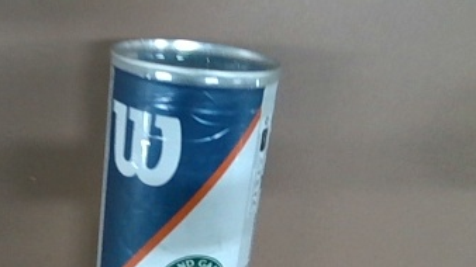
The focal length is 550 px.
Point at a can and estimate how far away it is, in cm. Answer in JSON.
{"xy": [180, 243], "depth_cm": 23.0}
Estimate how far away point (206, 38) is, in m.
0.276
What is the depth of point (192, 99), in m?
0.212
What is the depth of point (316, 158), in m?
0.295
